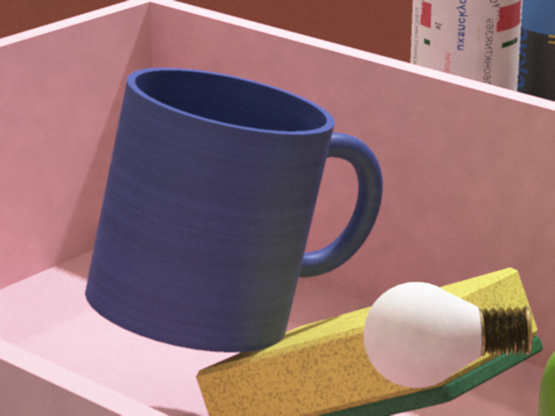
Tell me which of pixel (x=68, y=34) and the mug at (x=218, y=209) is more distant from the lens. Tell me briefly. Pixel (x=68, y=34), it's more distant.
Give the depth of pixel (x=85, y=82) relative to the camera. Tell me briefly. That's 0.852 m.
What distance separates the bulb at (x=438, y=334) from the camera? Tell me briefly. It's about 0.592 m away.
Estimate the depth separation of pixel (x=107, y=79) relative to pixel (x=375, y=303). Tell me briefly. Around 0.257 m deeper.
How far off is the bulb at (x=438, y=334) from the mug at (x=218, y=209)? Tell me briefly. About 0.105 m, straight-line.
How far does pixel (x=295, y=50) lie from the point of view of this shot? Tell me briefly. Approximately 0.818 m.
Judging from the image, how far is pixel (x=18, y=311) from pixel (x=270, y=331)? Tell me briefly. approx 0.180 m
